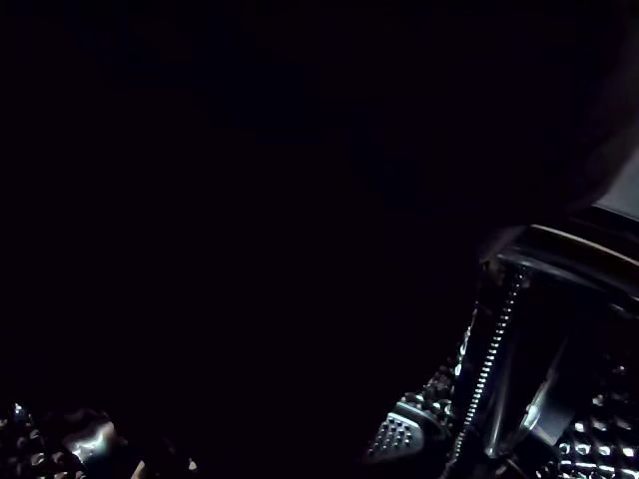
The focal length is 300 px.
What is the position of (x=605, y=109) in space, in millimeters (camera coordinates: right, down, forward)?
(68, -34, 74)

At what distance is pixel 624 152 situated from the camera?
82 millimetres

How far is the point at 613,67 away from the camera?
0.071 metres

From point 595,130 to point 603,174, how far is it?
0.045 feet

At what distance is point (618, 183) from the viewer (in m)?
0.142

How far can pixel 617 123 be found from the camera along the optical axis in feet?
0.248

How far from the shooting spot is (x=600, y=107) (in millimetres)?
73

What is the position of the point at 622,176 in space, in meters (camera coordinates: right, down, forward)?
(0.138, -0.034, 0.140)

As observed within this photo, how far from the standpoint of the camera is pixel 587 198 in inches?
3.32

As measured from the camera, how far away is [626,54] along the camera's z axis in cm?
7.6

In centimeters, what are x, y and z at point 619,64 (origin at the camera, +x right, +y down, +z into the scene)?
(7.1, -4.5, 7.2)

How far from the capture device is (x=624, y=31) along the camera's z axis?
75 mm

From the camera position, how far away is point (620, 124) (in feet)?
0.250
